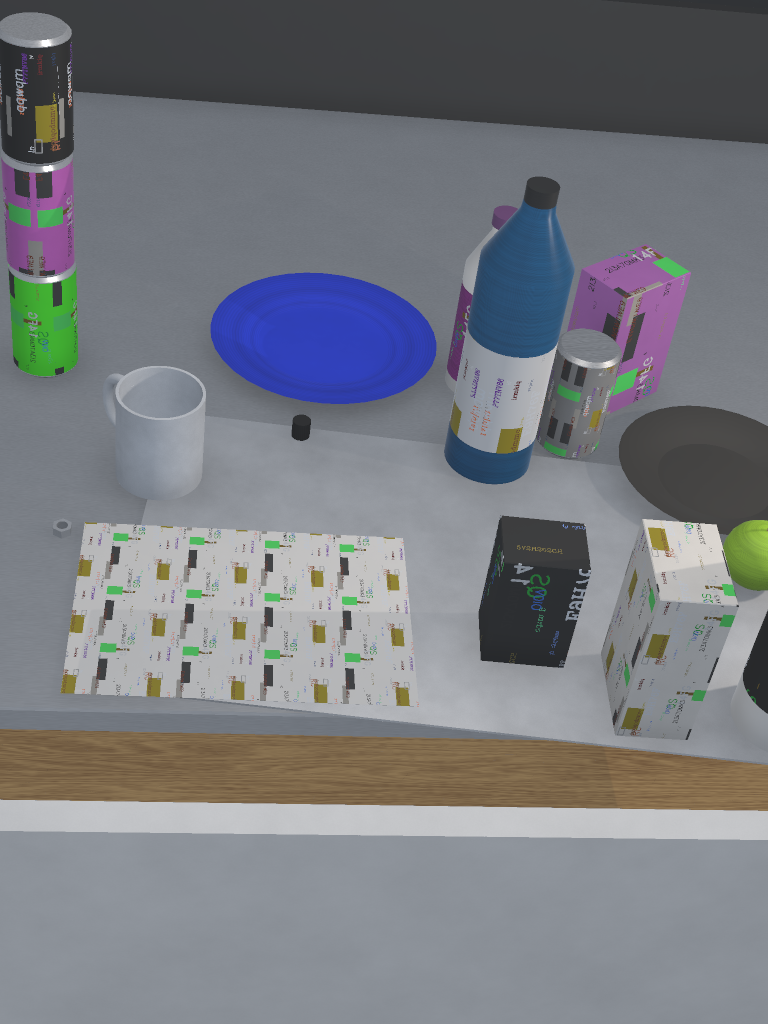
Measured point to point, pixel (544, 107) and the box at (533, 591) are 1.05 metres apart.
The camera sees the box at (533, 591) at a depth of 1.25 metres.
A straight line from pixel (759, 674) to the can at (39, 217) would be 0.78 metres long.
